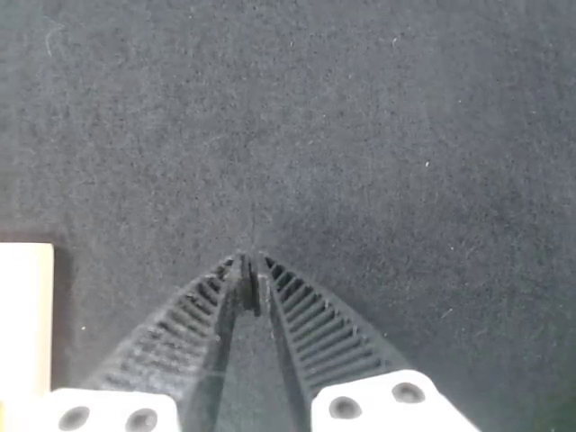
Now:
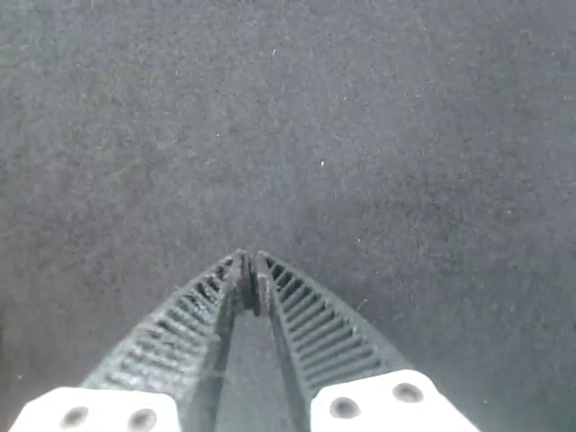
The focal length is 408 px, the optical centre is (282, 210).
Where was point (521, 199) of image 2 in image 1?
out of view
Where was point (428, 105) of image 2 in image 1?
[544, 124]
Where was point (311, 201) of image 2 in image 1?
[410, 200]
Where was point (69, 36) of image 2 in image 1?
out of view
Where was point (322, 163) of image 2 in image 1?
[427, 163]
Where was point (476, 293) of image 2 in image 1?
[561, 322]
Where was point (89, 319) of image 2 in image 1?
[165, 280]
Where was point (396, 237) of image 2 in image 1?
[491, 252]
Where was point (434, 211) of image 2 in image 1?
[533, 233]
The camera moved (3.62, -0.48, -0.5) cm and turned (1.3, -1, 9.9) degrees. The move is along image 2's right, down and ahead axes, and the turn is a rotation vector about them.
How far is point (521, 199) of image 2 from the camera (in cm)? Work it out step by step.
Match in image 1: out of view, so can't triangulate
Estimated depth ≈ 14.7 cm
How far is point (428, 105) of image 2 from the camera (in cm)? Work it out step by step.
Match in image 1: (544, 124)
Lens distortion: small
Without the rotation = (544, 124) rotated by (-1.3, 1, -9.9) degrees = (534, 88)
Shift in x = 534 − 428 = 106 px
Pixels from centre = 534 − 282 = 252 px
Depth = (focal length × move right − pixels from centre × move ahead) / shift = (408 × 3.62 − 252 × (-0.5)) / 106 = (1476.96 − (-126)) / 106 = 1602.96 / 106 = 15.1 cm
